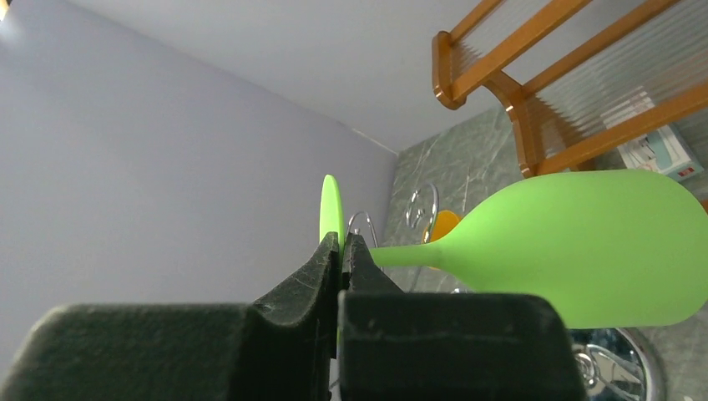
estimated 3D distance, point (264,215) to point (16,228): 0.429 metres.
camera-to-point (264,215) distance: 0.833 metres.
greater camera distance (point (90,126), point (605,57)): Point (90,126).
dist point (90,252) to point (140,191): 0.140 metres.
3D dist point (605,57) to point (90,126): 0.851 metres.
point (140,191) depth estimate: 0.718 metres.
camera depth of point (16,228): 0.616 metres.
